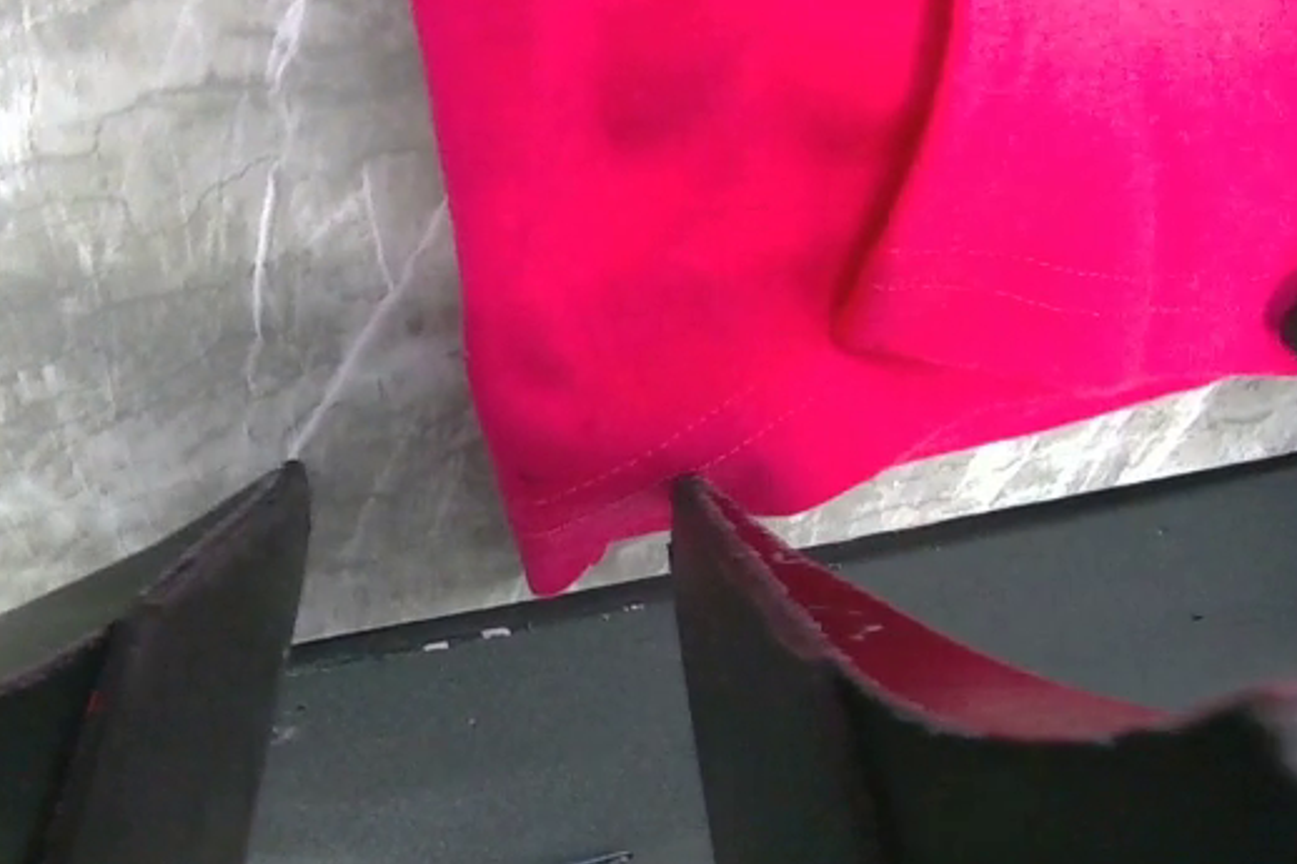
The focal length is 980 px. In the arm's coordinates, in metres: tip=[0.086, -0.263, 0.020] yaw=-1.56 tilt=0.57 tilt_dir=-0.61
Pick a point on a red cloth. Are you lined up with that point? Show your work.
Red cloth: at (875, 101)
Where the gripper would land: (463, 458)
Error right in the image ≈ 0.060 m
Error up in the image ≈ 0.055 m
Image right, in the arm's axes = (cos(yaw), sin(yaw)) = (cos(-1.56), sin(-1.56)) = (0.011, -1.000)
Image up, in the arm's axes = (-sin(yaw), cos(yaw)) = (1.000, 0.011)
Move = error right * image right + error up * image up = 0.060 * (0.011, -1.000) + 0.055 * (1.000, 0.011) = (0.056, -0.059) m
Goal = tip + move = (0.086, -0.263) + (0.056, -0.059) = (0.142, -0.322) m
Length of the move = sqrt(0.056^2 + (-0.059)^2) = 0.081 m
Lined up (within 0.02 m)? 0.081 >= 0.02, so no
